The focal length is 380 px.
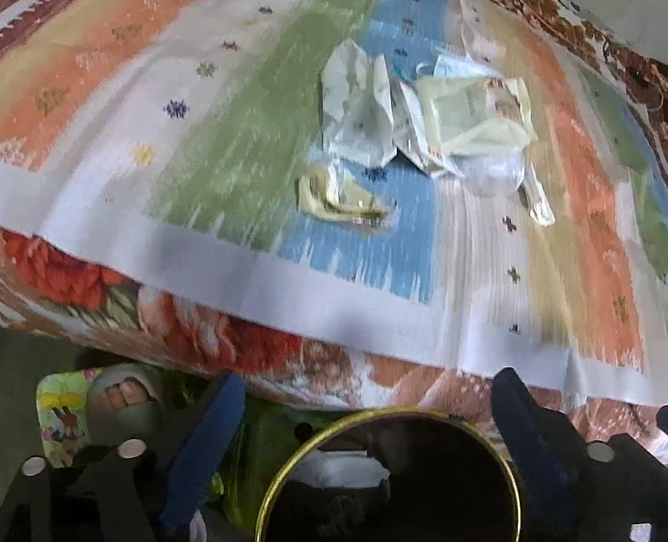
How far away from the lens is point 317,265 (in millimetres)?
265

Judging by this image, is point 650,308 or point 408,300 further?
point 650,308

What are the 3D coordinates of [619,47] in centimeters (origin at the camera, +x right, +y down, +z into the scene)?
(86.3, -70.9, 77.6)

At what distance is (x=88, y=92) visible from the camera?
26.7cm

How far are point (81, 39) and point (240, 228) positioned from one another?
319 millimetres

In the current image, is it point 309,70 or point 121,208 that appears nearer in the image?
point 121,208

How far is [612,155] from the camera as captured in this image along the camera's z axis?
0.51 metres

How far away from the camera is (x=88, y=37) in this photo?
298mm

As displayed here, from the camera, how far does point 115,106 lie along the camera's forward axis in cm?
27.1

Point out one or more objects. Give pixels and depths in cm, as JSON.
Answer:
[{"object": "striped bedcover", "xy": [114, 74], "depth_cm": 28.5}, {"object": "sandal", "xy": [123, 395], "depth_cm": 42.2}, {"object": "yellowish wrapper", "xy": [339, 200], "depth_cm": 26.9}]

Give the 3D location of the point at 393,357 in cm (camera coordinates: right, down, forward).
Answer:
(4.1, 6.0, 25.7)

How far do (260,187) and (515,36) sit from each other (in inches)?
26.29

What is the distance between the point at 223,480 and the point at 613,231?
0.77 metres

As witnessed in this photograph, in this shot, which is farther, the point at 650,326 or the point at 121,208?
the point at 650,326

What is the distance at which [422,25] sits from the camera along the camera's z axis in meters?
0.48

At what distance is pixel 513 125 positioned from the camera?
25.3 centimetres

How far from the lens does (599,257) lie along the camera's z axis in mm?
377

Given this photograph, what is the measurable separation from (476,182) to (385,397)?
206 millimetres
